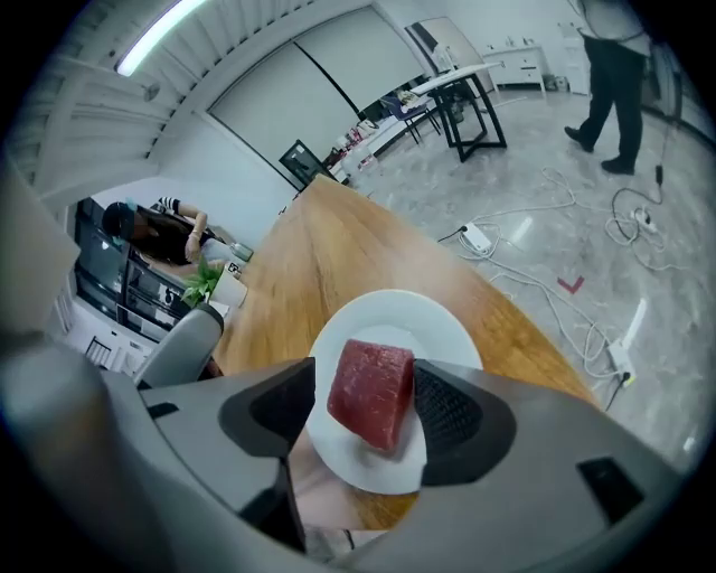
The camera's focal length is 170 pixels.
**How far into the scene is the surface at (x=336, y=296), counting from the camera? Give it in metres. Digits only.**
0.21

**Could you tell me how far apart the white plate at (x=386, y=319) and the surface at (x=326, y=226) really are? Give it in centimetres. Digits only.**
25

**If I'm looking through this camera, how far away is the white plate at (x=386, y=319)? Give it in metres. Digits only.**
0.14

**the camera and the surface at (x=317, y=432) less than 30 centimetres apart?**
Yes.

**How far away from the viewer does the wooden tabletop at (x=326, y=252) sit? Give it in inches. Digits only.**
11

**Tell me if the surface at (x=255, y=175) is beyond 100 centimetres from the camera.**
Yes.

